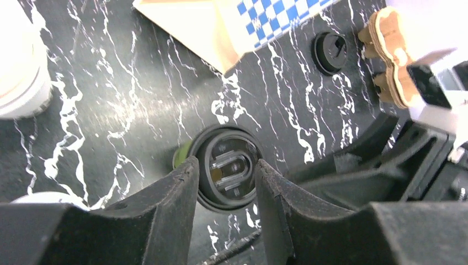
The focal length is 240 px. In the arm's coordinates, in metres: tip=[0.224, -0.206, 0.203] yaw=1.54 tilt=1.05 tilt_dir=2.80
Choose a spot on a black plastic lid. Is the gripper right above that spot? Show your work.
Black plastic lid: at (329, 44)
Where the gripper would land: (160, 159)
Gap right in the image ≈ 0.302 m
Gap up in the image ≈ 0.220 m
Image right, in the arm's axes = (cos(yaw), sin(yaw)) = (cos(1.54), sin(1.54)) = (0.031, 1.000)
Image up, in the arm's axes = (-sin(yaw), cos(yaw)) = (-1.000, 0.031)
Move = gap right × image right + gap up × image up = 0.302 × (0.031, 1.000) + 0.220 × (-1.000, 0.031) = (-0.211, 0.309) m
Target = tip + move = (0.224, -0.206) + (-0.211, 0.309) = (0.013, 0.103) m
Distance to move = √((-0.211)² + 0.309²) = 0.374 m
Lined up (within 0.02 m)? 0.374 ≥ 0.02, so no
